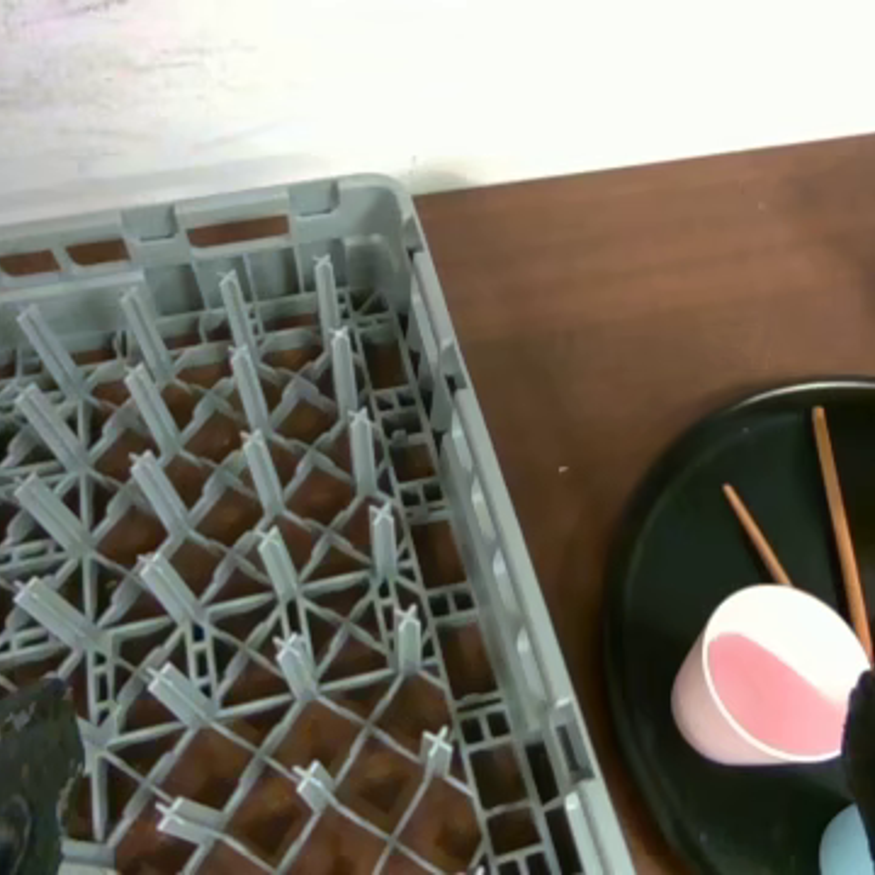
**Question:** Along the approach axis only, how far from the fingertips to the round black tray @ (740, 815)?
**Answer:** Around 20.1 centimetres to go.

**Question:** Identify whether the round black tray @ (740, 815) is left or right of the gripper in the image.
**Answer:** Right, as far as I can tell.

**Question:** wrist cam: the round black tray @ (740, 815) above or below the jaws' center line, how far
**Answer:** A correction of 27.1 centimetres down.

